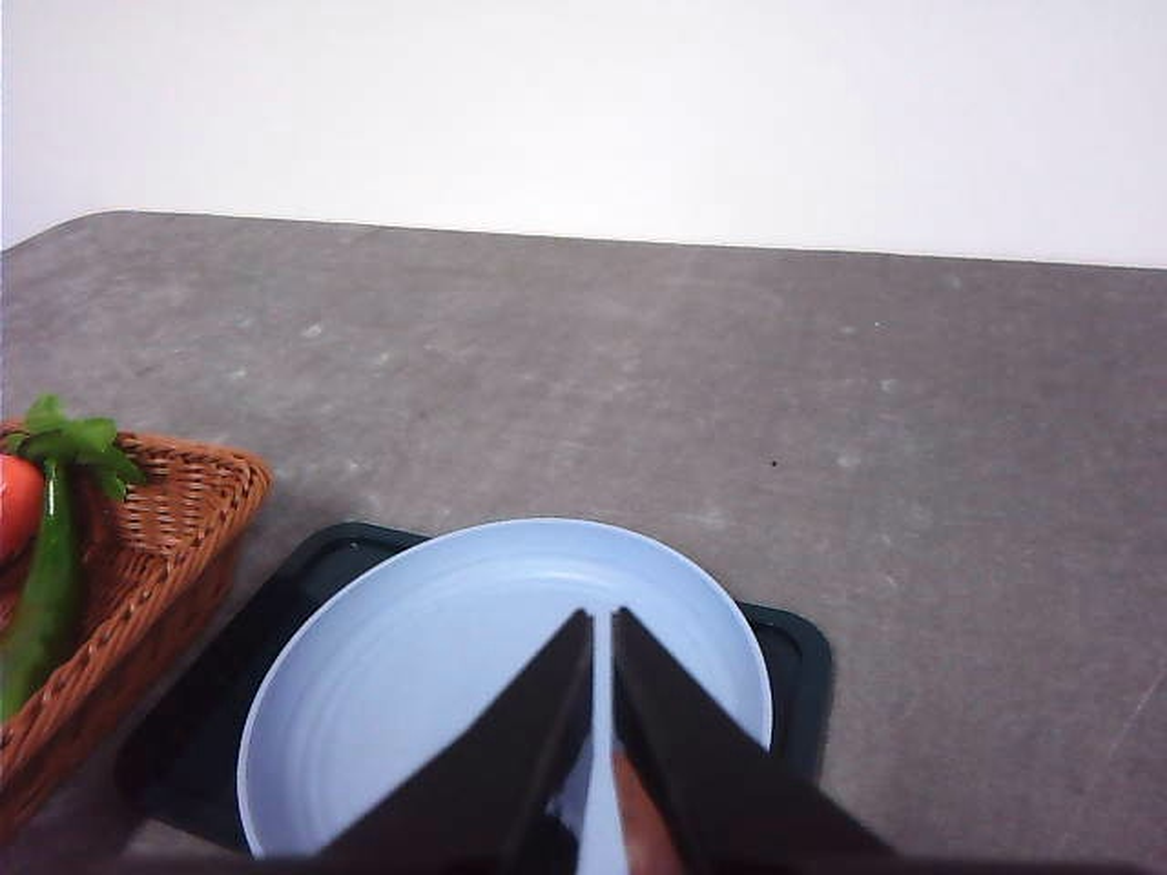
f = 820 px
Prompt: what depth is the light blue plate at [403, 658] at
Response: 361 mm

